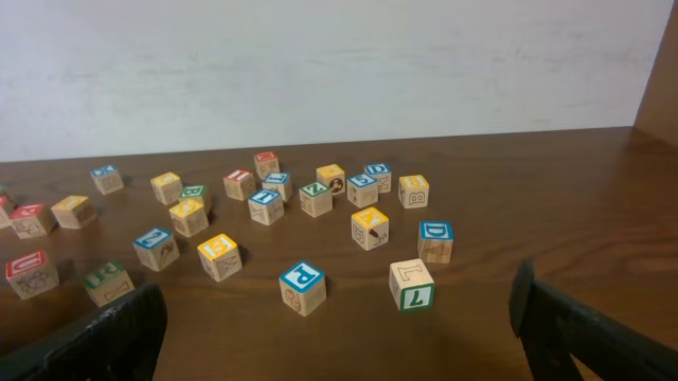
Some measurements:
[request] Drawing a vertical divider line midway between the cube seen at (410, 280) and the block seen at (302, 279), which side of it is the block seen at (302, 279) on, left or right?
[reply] left
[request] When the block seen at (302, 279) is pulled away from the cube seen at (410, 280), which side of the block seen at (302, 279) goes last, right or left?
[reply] right
